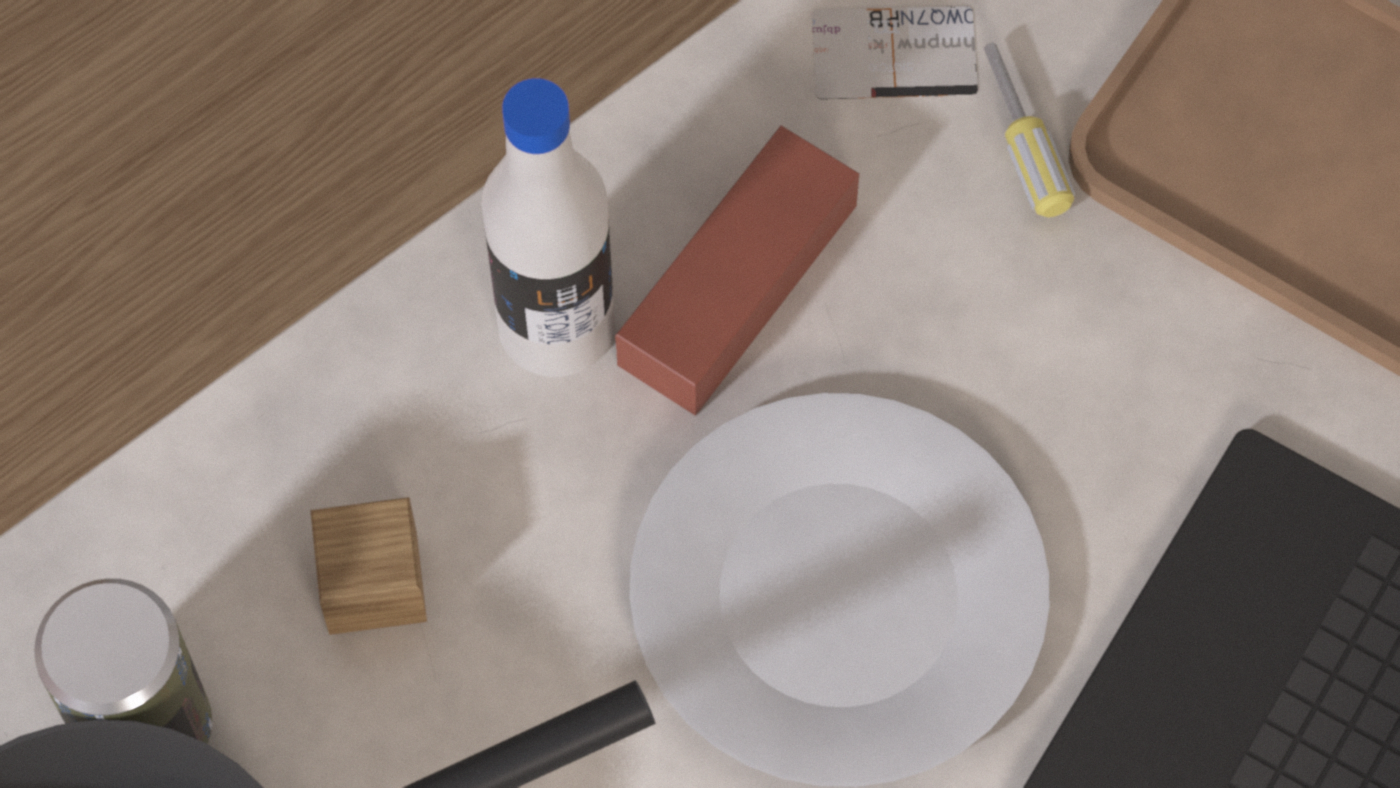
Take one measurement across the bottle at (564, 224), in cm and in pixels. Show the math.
Real size ≈ 5.9 cm
Edges: (485, 235), (608, 219)
Apparent size = √((608 - 485)² + (235 - 219)²) = 124 px
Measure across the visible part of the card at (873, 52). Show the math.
Real size ≈ 8.5 cm
Edges: (814, 54), (974, 50)
Apparent size = √((974 - 814)² + (54 - 50)²) = 160 px
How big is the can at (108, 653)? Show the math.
Real size ≈ 7.4 cm
Edges: (35, 643), (194, 665)
Apparent size = √((194 - 35)² + (665 - 643)²) = 161 px
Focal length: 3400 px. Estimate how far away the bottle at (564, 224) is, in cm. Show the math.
Distance from the camera = focal length × real size / apparent size = 3400 × 5.9 / 124 = 161.8 cm
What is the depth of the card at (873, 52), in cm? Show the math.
Distance from the camera = focal length × real size / apparent size = 3400 × 8.5 / 160 = 180.6 cm
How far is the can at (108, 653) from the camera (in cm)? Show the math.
Distance from the camera = focal length × real size / apparent size = 3400 × 7.4 / 161 = 156.3 cm
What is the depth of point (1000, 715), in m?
1.646
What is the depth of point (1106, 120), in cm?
179.2
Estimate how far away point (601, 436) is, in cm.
172.3
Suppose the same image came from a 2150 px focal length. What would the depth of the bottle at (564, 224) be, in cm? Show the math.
Distance from the camera = focal length × real size / apparent size = 2150 × 5.9 / 124 = 102.3 cm
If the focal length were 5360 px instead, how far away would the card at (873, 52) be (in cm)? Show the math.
Distance from the camera = focal length × real size / apparent size = 5360 × 8.5 / 160 = 284.8 cm
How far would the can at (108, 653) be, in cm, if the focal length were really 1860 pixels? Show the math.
Distance from the camera = focal length × real size / apparent size = 1860 × 7.4 / 161 = 85.5 cm
